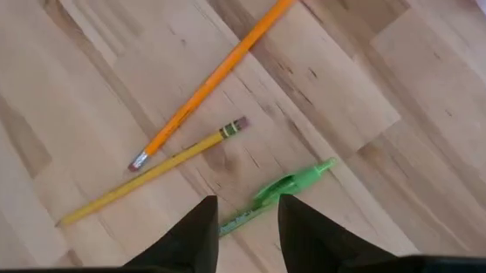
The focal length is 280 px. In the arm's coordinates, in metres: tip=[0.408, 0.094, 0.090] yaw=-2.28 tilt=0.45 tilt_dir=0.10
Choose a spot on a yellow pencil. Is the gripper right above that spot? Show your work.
Yellow pencil: pixel (233, 127)
Spot straight below the gripper: (278, 177)
Error right in the image ≈ -0.031 m
Error up in the image ≈ 0.034 m
Image right, in the arm's axes = (cos(yaw), sin(yaw)) = (cos(-2.28), sin(-2.28)) = (-0.651, -0.759)
Image up, in the arm's axes = (-sin(yaw), cos(yaw)) = (0.759, -0.651)
Move = error right × image right + error up × image up = -0.031 × (-0.651, -0.759) + 0.034 × (0.759, -0.651) = (0.046, 0.001) m
Target = tip + move = (0.408, 0.094) + (0.046, 0.001) = (0.454, 0.095) m
Length of the move = √(0.046² + 0.001²) = 0.046 m
Lined up (within 0.02 m)? 0.046 ≥ 0.02, so no
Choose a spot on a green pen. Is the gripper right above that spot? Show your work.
Green pen: pixel (300, 180)
Spot straight below the gripper: (278, 177)
Error right in the image ≈ 0.015 m
Error up in the image ≈ 0.000 m
Image right, in the arm's axes = (cos(yaw), sin(yaw)) = (cos(-2.28), sin(-2.28)) = (-0.651, -0.759)
Image up, in the arm's axes = (-sin(yaw), cos(yaw)) = (0.759, -0.651)
Move = error right × image right + error up × image up = 0.015 × (-0.651, -0.759) + 0.000 × (0.759, -0.651) = (-0.010, -0.011) m
Target = tip + move = (0.408, 0.094) + (-0.010, -0.011) = (0.398, 0.083) m
Length of the move = √((-0.010)² + (-0.011)²) = 0.015 m
Lined up (within 0.02 m)? 0.015 < 0.02, so yes
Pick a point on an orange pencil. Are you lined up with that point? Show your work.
Orange pencil: pixel (238, 55)
Spot straight below the gripper: (278, 177)
Error right in the image ≈ -0.028 m
Error up in the image ≈ 0.083 m
Image right, in the arm's axes = (cos(yaw), sin(yaw)) = (cos(-2.28), sin(-2.28)) = (-0.651, -0.759)
Image up, in the arm's axes = (-sin(yaw), cos(yaw)) = (0.759, -0.651)
Move = error right × image right + error up × image up = -0.028 × (-0.651, -0.759) + 0.083 × (0.759, -0.651) = (0.081, -0.033) m
Target = tip + move = (0.408, 0.094) + (0.081, -0.033) = (0.489, 0.061) m
Length of the move = √(0.081² + (-0.033)²) = 0.087 m
Lined up (within 0.02 m)? 0.087 ≥ 0.02, so no
